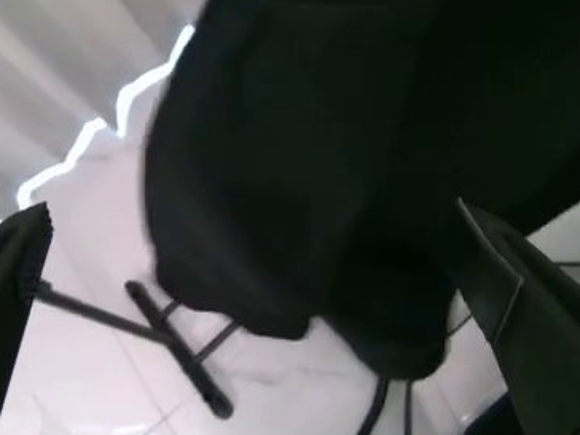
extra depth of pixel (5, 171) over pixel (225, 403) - 0.8 ft
